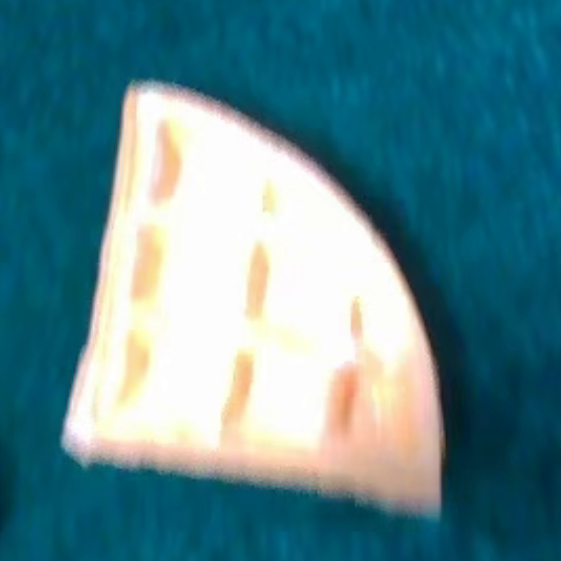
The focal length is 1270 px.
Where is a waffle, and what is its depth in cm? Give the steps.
Location: (259, 351)
Edges: (100, 270), (418, 319)
Apparent size = √((418 - 100)² + (319 - 270)²) = 322 px
Physical size ≈ 7.2 cm
Depth = focal length × physical size / apparent size = 1270 × 7.2 / 322 = 28.4 cm
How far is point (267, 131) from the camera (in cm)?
30.5
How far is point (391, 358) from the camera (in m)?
0.285
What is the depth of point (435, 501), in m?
0.289
